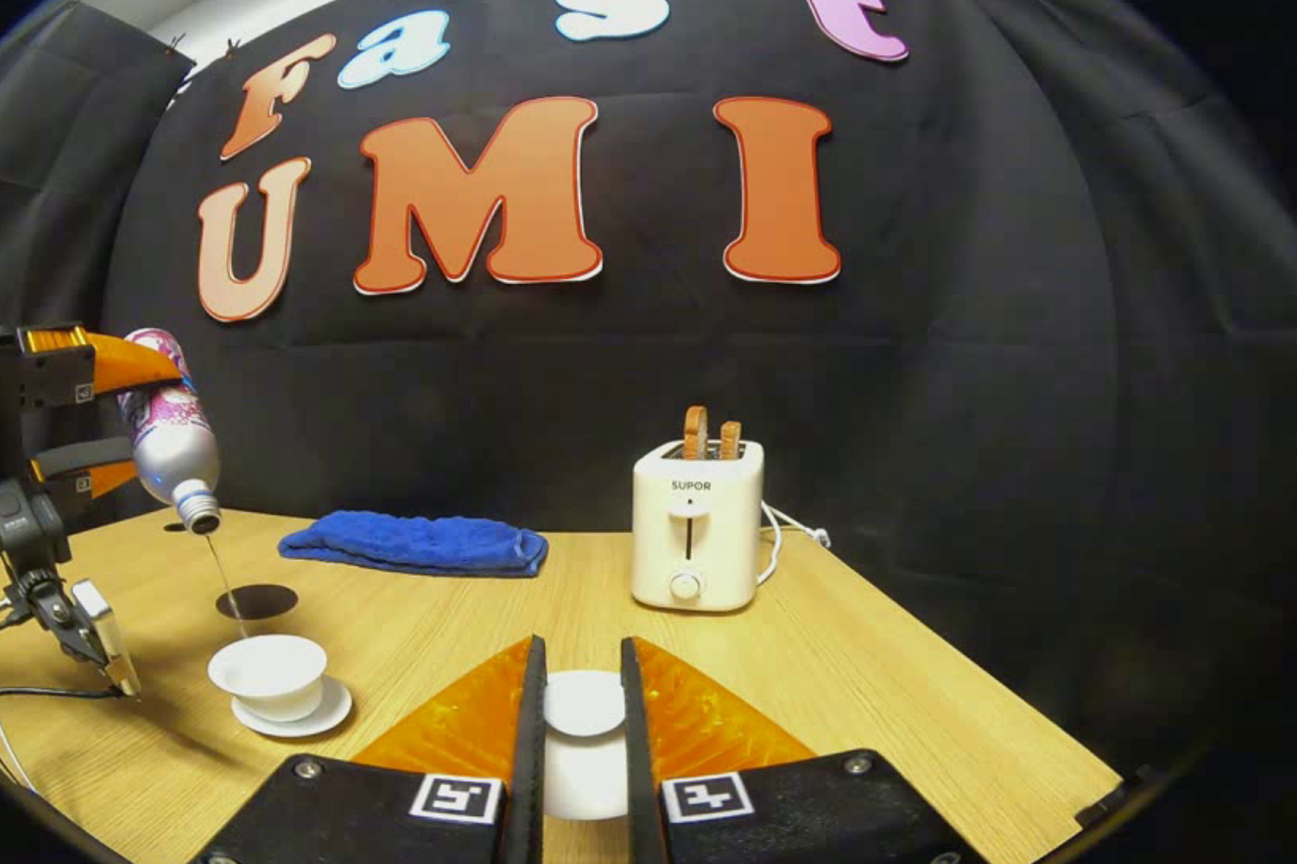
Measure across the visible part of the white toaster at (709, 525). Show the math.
True size: about 12.3 cm
Edges: (633, 524), (762, 526)
Size in pixels = sqrt((762 - 633)^2 + (526 - 524)^2) = 129 px
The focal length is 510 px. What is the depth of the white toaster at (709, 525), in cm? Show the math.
Distance from the camera = focal length * true size / size in pixels = 510 * 12.3 / 129 = 48.6 cm
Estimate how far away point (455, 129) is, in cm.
64.5
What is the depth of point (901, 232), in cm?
52.5
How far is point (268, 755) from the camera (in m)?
0.21
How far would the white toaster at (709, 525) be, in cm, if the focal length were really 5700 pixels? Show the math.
Distance from the camera = focal length * true size / size in pixels = 5700 * 12.3 / 129 = 543.5 cm
